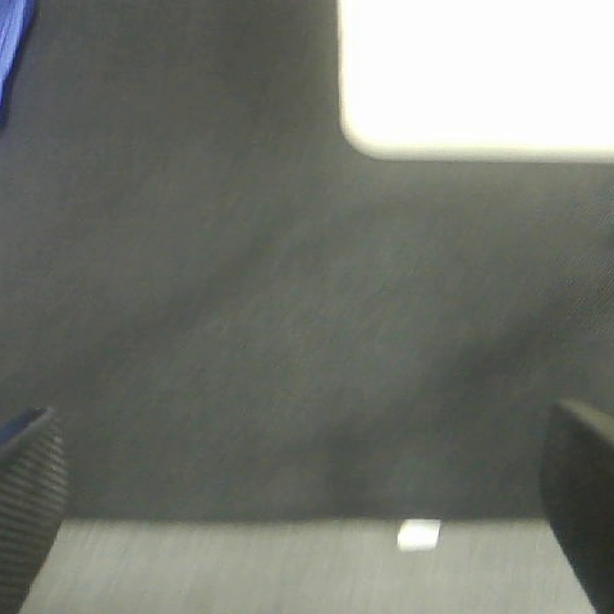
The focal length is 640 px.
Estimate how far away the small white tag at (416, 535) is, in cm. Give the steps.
Physical size ≈ 2.1 cm
Opposite edges: (397, 535), (439, 535)
Apparent size = 439 - 397 = 42 px
Depth = focal length * physical size / apparent size = 640 * 2.1 / 42 = 32.0 cm
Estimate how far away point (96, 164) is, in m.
0.415
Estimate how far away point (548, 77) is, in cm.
33.9
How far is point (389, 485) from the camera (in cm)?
32.9
